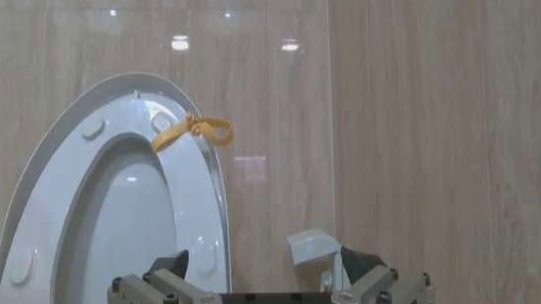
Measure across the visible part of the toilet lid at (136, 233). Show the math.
Real size ≈ 38.9 cm
Edges: (3, 233), (227, 233)
Size in pixels = 227 - 3 = 224 px
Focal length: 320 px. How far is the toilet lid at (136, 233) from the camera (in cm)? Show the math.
Depth = focal length * real size / size in pixels = 320 * 38.9 / 224 = 55.6 cm
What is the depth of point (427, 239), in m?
0.493
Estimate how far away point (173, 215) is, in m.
0.566
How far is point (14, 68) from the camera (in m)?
0.884
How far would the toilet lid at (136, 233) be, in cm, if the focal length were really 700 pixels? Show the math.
Depth = focal length * real size / size in pixels = 700 * 38.9 / 224 = 121.6 cm
